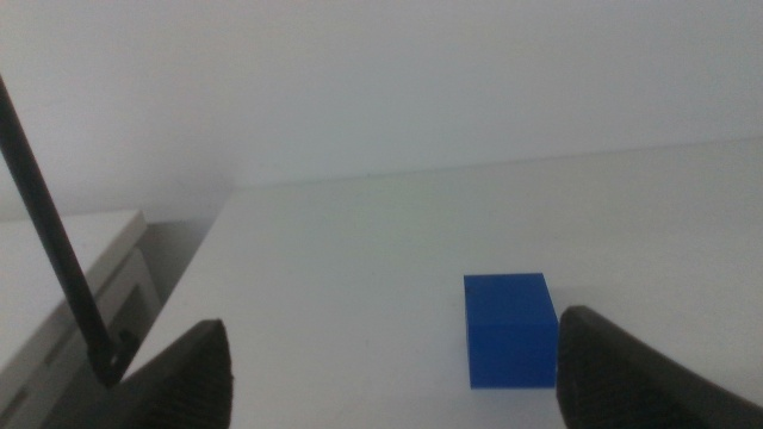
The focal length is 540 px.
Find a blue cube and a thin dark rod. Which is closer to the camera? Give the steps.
Blue cube: pixel (510, 330), depth: about 30.6 cm
Thin dark rod: pixel (54, 238), depth: about 42.5 cm
Compare the depths: 30.6 < 42.5
Answer: blue cube
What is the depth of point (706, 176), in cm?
55.2
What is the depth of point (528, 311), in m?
0.312
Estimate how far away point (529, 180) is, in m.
0.594
